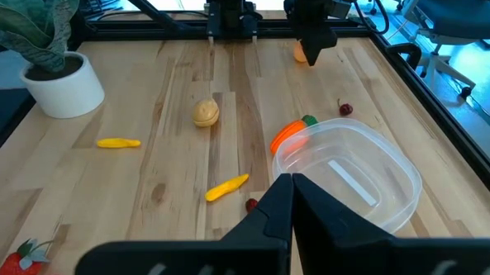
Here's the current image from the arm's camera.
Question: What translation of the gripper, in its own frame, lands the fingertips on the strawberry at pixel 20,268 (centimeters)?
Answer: Left 26.5 centimeters, down 16.4 centimeters, forward 11.3 centimeters.

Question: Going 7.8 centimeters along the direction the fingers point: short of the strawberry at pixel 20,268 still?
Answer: Yes.

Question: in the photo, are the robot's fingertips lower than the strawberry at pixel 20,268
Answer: No.

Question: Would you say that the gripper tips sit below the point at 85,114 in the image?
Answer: Yes.

